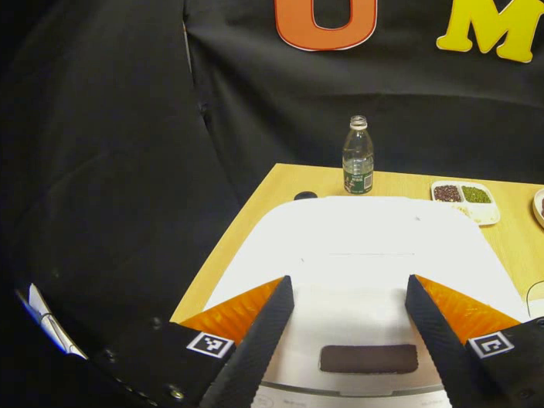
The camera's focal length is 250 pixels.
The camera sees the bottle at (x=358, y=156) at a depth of 39.7 cm.
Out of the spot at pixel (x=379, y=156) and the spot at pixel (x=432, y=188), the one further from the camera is the spot at pixel (x=379, y=156).
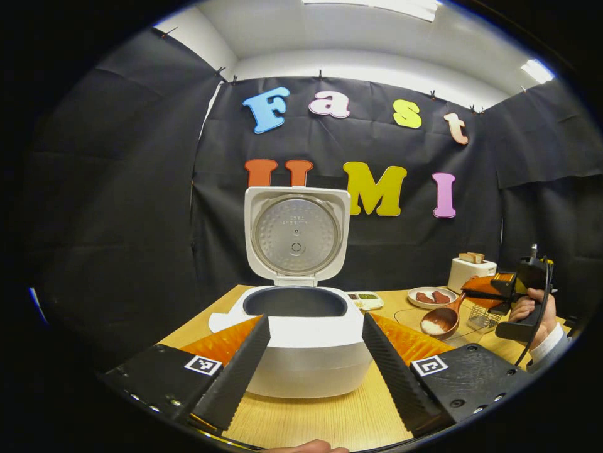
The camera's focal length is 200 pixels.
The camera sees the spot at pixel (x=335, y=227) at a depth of 41.9 cm.
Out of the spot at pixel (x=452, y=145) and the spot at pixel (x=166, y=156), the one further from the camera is the spot at pixel (x=452, y=145).
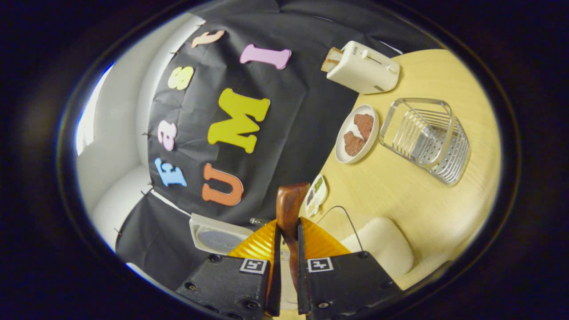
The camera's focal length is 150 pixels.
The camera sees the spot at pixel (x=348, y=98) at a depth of 64.3 cm.
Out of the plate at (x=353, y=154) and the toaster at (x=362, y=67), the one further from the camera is the plate.
